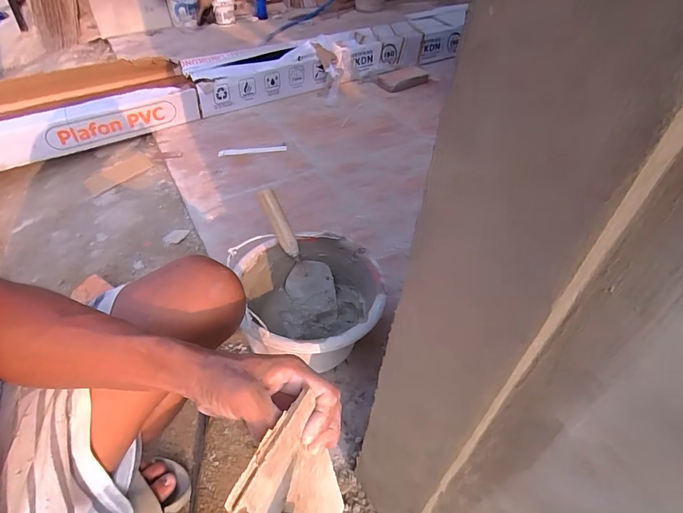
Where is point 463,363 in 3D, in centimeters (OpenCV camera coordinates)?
(7.9, 7.1, 27.9)

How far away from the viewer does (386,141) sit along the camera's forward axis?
4.004 feet

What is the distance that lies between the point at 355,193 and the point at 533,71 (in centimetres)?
89.5

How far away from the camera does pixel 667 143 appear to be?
15.5cm

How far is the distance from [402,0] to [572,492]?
2392 mm

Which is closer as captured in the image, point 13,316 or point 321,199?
point 13,316

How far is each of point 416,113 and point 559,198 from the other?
3.937 ft

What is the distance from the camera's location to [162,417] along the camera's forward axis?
420mm

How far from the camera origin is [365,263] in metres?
0.682

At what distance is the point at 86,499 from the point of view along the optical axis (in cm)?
34.9

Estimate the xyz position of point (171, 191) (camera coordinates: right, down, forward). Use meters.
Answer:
(-0.482, -0.182, 1.075)

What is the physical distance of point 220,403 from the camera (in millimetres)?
287

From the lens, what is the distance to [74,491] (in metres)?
0.337

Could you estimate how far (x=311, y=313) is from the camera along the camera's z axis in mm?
714

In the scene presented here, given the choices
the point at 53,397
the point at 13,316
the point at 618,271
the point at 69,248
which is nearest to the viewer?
the point at 618,271

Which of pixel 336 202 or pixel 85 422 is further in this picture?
pixel 336 202

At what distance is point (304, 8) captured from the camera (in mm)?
2086

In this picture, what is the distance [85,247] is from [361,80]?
1.102m

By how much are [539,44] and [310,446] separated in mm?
292

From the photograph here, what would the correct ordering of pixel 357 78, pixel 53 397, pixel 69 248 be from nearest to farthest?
pixel 53 397
pixel 69 248
pixel 357 78

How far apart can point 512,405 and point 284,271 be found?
50.7 centimetres

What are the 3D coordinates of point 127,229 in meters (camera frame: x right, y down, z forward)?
(-0.580, -0.074, 1.015)

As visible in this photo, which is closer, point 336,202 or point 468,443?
point 468,443
